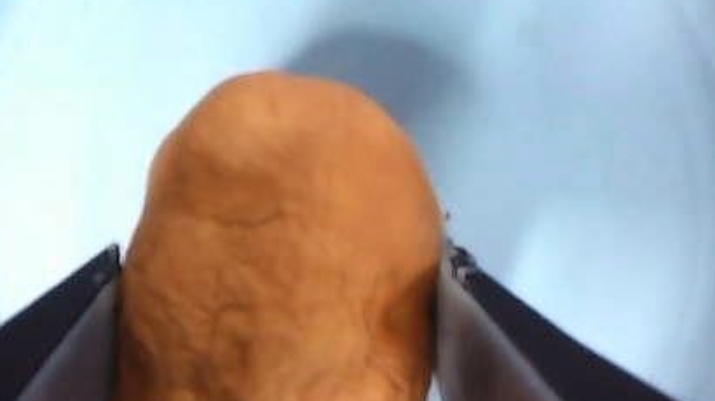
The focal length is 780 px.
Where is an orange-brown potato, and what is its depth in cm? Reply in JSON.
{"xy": [278, 274], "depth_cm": 10.6}
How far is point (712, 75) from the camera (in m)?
0.15
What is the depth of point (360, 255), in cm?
10.9
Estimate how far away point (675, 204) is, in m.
0.15
